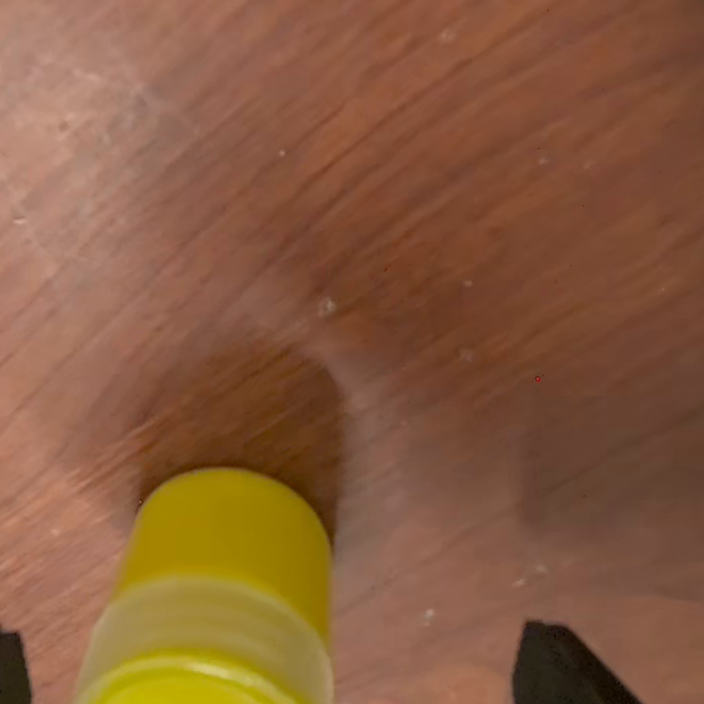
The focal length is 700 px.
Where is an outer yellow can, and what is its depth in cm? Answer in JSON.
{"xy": [202, 691], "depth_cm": 8.7}
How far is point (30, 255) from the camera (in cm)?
9.7
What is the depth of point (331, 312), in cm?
9.7
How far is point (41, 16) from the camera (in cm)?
8.4
